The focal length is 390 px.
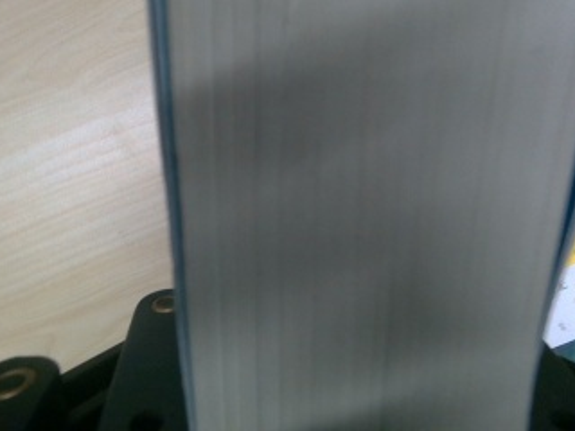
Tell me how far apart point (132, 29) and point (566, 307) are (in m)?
0.320

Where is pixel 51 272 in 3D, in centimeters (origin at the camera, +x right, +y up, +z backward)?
(-16.7, -4.0, -26.6)

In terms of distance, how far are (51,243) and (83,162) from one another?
0.062 m

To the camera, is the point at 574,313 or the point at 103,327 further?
the point at 103,327

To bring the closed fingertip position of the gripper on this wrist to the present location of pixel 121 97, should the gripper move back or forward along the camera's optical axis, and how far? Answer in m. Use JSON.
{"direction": "forward", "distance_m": 0.143}

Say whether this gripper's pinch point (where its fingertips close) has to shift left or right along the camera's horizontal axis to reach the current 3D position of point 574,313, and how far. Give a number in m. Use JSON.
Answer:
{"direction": "right", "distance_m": 0.165}

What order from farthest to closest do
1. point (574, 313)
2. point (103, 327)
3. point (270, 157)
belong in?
1. point (103, 327)
2. point (574, 313)
3. point (270, 157)

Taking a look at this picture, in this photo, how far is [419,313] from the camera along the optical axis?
5.6 centimetres

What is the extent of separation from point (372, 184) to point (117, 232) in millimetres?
254

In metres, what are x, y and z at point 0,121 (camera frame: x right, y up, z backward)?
(-0.191, 0.063, -0.248)

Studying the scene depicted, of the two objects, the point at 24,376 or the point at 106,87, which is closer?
the point at 24,376

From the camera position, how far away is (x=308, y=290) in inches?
2.12

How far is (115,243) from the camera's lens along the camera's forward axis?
0.269 metres

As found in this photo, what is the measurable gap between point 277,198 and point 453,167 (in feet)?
0.076

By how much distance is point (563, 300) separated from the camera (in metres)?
0.235

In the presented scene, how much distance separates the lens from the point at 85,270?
0.269 meters

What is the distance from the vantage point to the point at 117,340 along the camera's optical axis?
27.9 cm

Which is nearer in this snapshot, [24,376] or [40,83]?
[24,376]

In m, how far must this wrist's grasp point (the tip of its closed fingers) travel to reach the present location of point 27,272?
0.241

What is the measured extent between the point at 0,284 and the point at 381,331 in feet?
0.984

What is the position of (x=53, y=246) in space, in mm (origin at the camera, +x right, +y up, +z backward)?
(-165, -22, -264)

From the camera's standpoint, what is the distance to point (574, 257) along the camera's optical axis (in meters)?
0.230

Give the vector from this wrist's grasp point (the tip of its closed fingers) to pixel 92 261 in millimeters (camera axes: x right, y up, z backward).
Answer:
(-142, -25, -155)

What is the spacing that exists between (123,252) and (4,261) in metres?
0.082

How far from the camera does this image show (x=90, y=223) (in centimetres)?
26.5

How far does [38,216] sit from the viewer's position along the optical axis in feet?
0.851

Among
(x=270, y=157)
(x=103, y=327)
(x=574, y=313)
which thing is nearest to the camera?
(x=270, y=157)
